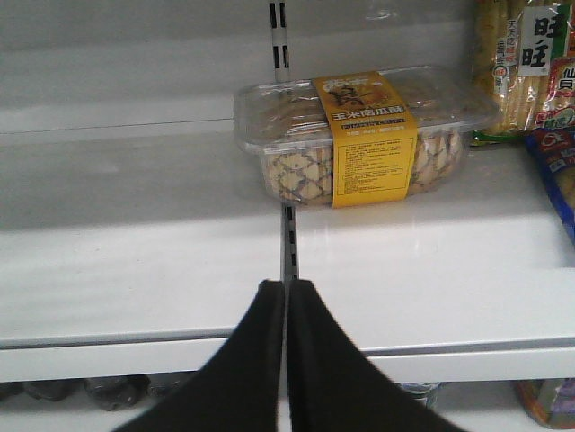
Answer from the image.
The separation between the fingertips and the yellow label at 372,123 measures 12 inches.
